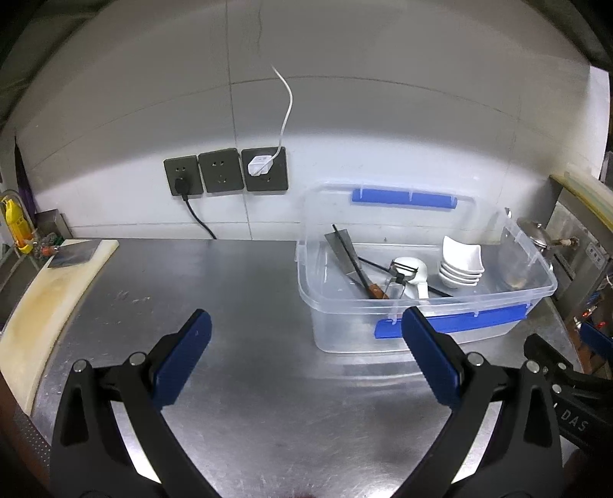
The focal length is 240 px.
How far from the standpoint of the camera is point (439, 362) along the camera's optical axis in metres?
0.075

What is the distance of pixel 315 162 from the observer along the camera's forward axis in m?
0.430

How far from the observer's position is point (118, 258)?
489mm

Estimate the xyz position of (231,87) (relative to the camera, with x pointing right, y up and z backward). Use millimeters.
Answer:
(-134, 286, -333)

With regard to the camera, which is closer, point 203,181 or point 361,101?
point 361,101

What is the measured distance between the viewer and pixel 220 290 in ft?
1.381

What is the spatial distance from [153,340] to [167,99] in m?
0.454

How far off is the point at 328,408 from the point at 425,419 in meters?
0.134

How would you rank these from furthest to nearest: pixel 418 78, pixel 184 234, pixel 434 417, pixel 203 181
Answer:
pixel 184 234 → pixel 203 181 → pixel 418 78 → pixel 434 417

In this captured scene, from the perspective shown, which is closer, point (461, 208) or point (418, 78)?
point (418, 78)

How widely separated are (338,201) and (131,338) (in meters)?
0.490

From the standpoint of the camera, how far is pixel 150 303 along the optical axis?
38.1 cm

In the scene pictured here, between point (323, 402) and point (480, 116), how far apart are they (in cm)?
58.6

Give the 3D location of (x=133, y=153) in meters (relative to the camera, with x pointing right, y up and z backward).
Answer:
(-0.401, 0.219, -0.401)

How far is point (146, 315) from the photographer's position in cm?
35.7

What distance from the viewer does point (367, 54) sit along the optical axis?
294 millimetres

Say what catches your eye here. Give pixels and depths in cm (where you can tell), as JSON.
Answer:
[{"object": "steel counter", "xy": [237, 291], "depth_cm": 41.9}, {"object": "clear bin", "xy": [421, 307]}, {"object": "wall sockets", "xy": [223, 171], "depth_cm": 43.8}]

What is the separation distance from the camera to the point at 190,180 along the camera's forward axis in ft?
1.471
